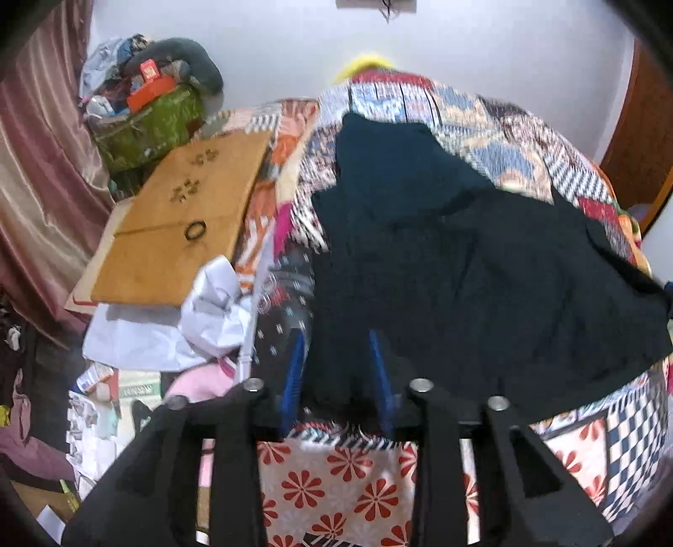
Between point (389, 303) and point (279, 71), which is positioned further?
point (279, 71)

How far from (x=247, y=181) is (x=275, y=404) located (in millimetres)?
481

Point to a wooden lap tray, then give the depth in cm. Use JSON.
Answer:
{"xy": [181, 223], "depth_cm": 41.2}

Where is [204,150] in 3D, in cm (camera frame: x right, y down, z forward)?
(-35.3, -32.1, 56.8)

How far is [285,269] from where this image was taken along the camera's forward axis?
0.286m

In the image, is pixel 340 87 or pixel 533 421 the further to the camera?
pixel 340 87

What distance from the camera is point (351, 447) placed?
0.617ft

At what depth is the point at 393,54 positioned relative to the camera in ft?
3.307

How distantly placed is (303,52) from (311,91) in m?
0.254

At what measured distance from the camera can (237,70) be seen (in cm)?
104.1

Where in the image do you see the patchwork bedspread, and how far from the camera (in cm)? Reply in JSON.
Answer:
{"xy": [526, 139], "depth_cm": 44.9}

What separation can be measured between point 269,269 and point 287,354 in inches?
7.56

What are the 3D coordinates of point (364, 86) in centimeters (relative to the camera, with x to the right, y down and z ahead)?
(7.1, -49.0, 55.7)

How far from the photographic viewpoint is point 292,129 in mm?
728

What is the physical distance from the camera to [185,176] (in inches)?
19.77

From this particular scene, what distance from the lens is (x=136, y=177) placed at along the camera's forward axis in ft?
3.702

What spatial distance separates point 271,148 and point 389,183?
474mm

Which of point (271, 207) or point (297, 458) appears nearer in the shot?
point (297, 458)

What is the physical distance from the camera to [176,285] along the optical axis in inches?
13.35
